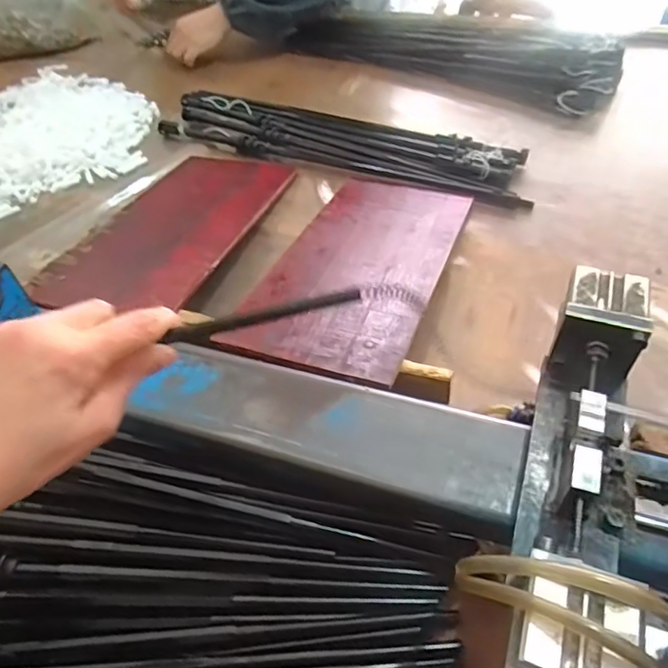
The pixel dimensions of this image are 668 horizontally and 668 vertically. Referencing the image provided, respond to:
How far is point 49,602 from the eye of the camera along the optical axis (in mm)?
397

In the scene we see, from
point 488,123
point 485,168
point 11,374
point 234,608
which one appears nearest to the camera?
point 11,374

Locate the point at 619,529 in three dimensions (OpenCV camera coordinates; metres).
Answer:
(0.179, 0.122, 0.349)

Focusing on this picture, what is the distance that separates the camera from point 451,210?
2.178ft

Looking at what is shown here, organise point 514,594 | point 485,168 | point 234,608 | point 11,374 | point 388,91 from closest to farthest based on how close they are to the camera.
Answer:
point 11,374
point 514,594
point 234,608
point 485,168
point 388,91

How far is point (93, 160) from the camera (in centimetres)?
84.1

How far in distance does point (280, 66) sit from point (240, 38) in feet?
0.274

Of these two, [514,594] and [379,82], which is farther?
[379,82]

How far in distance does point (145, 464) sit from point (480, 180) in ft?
1.757

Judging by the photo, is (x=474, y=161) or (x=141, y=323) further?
(x=474, y=161)

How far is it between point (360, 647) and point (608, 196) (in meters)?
0.603

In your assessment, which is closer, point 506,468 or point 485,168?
point 506,468

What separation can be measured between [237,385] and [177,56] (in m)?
0.782

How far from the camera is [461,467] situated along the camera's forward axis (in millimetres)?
421

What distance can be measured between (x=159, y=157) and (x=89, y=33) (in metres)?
0.533

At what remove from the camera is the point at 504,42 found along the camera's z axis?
2.948ft

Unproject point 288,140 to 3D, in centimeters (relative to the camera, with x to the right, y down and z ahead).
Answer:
(-6.6, -28.3, 81.4)

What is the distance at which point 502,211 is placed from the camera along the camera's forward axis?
0.702 m

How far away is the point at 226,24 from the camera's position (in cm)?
98.7

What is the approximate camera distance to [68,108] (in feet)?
3.008

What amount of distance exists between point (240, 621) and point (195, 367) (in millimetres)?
195

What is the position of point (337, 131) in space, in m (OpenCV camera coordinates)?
(0.006, -0.299, 0.823)

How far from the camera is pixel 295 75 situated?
3.246 feet
